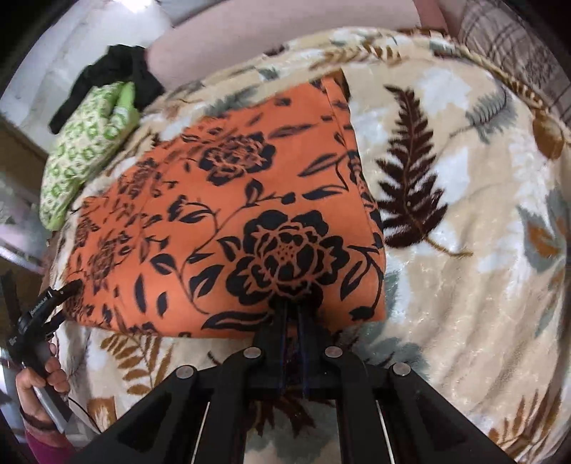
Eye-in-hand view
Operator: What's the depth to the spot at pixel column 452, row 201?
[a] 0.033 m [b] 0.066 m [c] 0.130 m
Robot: c
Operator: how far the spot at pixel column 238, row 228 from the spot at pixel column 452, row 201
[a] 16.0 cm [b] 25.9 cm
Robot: a
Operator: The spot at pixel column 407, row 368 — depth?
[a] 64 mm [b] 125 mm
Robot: a
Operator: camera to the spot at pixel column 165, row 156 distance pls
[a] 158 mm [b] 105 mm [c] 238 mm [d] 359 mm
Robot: c
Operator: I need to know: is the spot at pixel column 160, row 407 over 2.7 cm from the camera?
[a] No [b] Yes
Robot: b
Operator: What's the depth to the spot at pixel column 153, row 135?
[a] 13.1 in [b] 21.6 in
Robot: a
